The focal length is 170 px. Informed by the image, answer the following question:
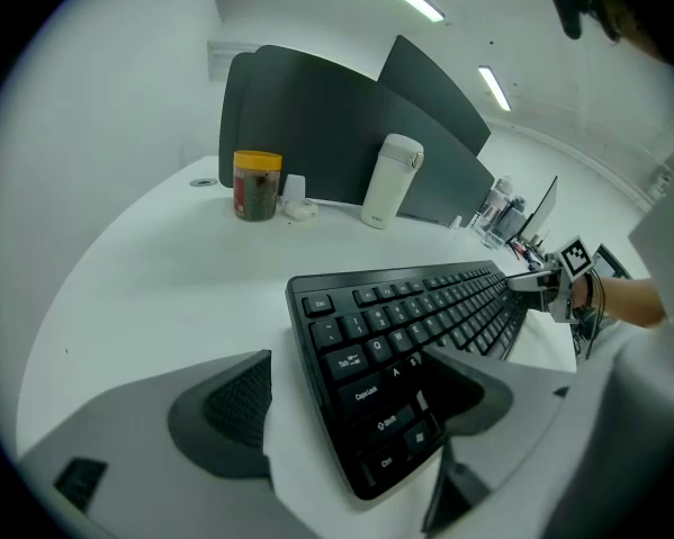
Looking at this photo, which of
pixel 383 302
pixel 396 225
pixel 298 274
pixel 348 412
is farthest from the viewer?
pixel 396 225

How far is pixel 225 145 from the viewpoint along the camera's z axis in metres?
0.20

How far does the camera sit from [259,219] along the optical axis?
23.0 cm

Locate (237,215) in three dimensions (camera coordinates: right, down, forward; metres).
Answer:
(-0.142, -0.077, 0.221)

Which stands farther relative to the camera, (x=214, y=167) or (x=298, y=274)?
(x=214, y=167)

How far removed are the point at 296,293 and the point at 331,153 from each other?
0.920ft

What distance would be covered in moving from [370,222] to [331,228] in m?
0.09

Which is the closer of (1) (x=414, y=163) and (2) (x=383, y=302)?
(2) (x=383, y=302)

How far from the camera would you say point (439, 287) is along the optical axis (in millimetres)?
116

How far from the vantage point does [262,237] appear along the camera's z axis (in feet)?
0.68

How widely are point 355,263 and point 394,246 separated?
0.11 meters

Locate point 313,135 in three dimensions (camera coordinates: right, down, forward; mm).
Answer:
(-40, -218, 236)

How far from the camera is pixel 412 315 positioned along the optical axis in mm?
96

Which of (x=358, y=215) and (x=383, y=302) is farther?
(x=358, y=215)

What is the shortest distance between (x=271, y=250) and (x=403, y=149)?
25.4cm

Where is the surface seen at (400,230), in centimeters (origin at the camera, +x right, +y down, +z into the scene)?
(14.2, -8.9, 36.5)

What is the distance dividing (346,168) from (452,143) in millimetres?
300

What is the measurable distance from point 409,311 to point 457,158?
0.50 m

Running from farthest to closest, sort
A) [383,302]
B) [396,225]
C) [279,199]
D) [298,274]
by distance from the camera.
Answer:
[396,225], [279,199], [298,274], [383,302]

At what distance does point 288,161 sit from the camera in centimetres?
25.3

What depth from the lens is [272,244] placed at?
0.665 ft

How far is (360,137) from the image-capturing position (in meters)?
0.26

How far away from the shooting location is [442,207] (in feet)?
1.56
